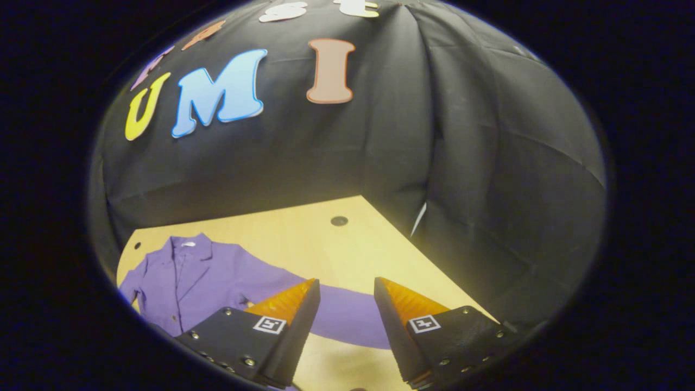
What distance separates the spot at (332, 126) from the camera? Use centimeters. Seen from the camera, the spot at (332, 126) lies at a depth of 57.0 centimeters.
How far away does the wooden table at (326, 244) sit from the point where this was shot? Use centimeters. From where the picture was taken, the wooden table at (326, 244) is about 46.2 centimeters away.
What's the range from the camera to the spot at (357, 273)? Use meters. From the viewpoint of this photo, the spot at (357, 273) is 0.364 meters away.
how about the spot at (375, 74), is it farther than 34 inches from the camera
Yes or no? no
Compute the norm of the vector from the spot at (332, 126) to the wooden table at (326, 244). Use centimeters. The distance of the spot at (332, 126) from the wooden table at (326, 244) is about 45.0 centimeters.
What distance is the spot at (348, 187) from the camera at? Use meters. Looking through the camera, the spot at (348, 187) is about 0.723 meters away.
